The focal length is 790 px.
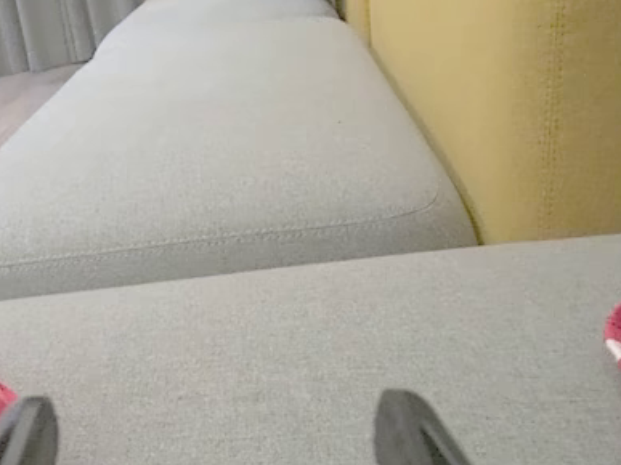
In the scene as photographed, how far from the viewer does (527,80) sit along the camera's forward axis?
645mm

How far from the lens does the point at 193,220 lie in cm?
71.2

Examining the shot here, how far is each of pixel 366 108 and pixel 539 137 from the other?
358mm

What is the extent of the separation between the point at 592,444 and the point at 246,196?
0.461 meters

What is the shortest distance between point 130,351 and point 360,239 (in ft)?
1.055

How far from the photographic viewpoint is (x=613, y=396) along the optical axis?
1.136 feet

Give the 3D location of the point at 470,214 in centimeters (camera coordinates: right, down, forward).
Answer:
(14.8, -1.4, 77.9)

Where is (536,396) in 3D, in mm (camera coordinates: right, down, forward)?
(97, 72, 349)

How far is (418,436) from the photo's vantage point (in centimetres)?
9.8

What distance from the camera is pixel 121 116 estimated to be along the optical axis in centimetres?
99.6

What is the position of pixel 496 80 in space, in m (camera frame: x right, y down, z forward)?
(0.147, -0.119, 0.688)

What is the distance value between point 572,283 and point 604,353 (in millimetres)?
85

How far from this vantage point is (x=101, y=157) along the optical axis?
0.843 metres

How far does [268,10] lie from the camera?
1827 millimetres

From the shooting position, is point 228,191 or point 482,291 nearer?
point 482,291

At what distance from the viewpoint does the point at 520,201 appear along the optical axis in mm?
682

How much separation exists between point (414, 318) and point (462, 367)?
5.8 cm

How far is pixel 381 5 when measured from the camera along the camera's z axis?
1.413 m

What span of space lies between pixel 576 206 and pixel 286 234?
23.2 centimetres
